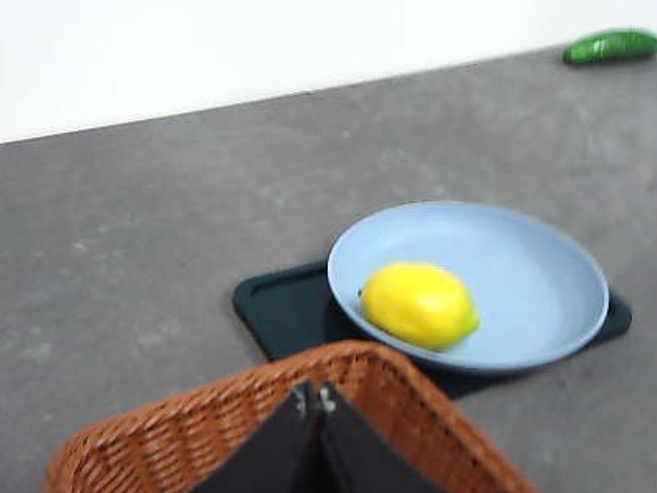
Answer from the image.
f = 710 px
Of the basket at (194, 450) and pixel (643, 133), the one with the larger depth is pixel (643, 133).
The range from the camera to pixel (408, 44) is 94.1 centimeters.
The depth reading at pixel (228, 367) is 47.2 centimeters.
